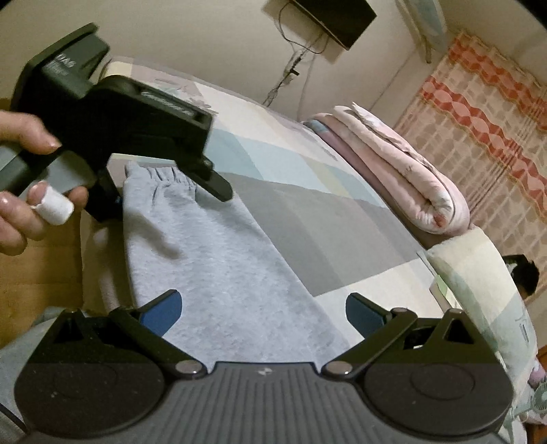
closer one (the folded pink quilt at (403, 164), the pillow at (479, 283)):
The pillow
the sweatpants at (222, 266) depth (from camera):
24.8 cm
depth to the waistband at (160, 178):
26.2 cm
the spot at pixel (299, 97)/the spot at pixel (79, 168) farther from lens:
The spot at pixel (299, 97)
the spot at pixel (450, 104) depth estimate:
184.0 cm
